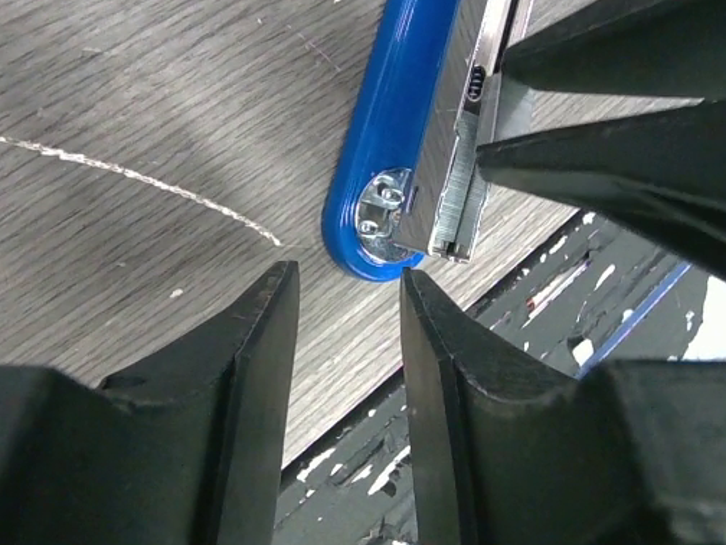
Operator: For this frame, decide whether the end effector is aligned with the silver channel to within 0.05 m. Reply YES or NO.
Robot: YES.
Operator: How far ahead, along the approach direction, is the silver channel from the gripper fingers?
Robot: 0.01 m.
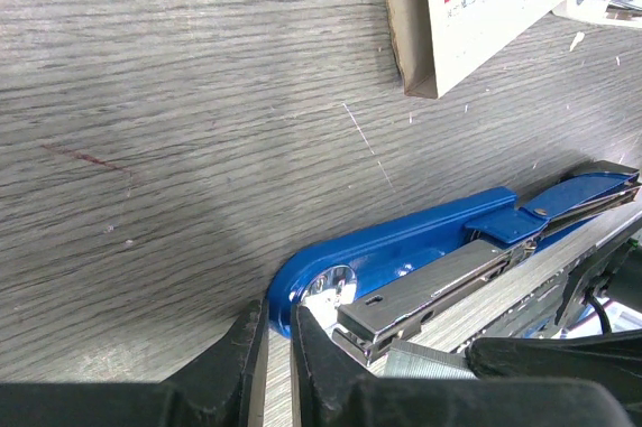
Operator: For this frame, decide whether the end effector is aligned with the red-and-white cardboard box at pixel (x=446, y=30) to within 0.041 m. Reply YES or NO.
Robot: NO.
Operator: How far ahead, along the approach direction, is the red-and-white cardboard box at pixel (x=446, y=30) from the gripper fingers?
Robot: 0.04 m.
